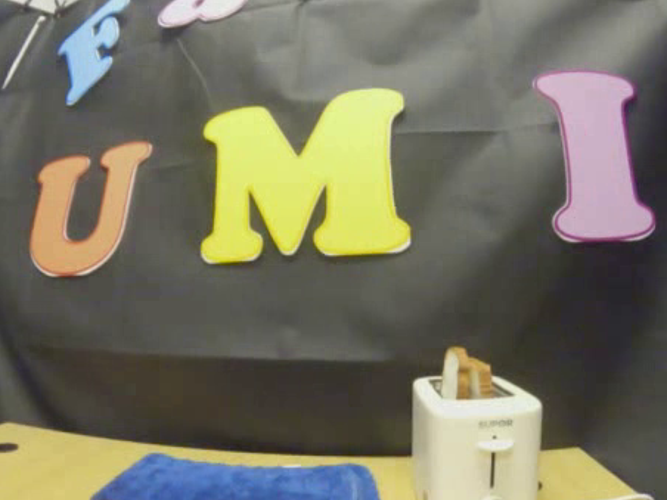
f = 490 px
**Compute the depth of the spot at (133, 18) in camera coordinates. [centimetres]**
102.7 centimetres.

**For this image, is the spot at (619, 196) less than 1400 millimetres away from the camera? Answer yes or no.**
Yes.

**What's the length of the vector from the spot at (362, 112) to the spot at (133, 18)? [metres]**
They're about 0.723 metres apart.

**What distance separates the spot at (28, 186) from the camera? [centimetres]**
101.5 centimetres or so.

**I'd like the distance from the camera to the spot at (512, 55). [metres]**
Maybe 0.728 metres.

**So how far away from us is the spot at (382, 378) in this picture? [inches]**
28.6 inches from the camera.

